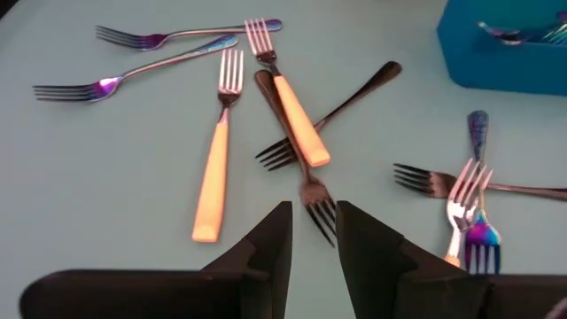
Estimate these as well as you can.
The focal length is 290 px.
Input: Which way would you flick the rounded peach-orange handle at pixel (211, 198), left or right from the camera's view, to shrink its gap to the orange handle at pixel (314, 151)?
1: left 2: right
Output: 2: right
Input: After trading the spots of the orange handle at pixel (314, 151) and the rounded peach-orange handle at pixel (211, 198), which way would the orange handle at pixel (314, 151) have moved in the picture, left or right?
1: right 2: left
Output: 2: left
